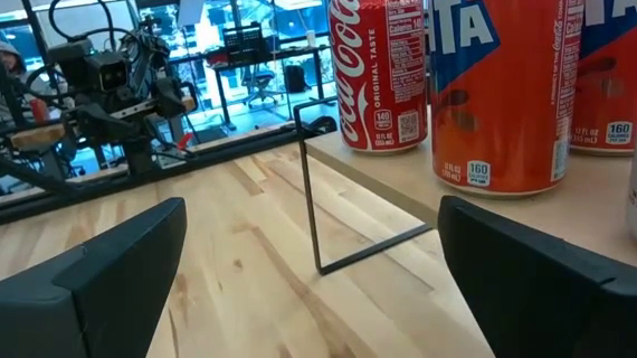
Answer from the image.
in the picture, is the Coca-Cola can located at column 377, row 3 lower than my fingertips No.
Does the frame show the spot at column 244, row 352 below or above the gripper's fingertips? Below.
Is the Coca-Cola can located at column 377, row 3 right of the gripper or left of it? Right.
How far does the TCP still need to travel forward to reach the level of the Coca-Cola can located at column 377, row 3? About 146 millimetres.
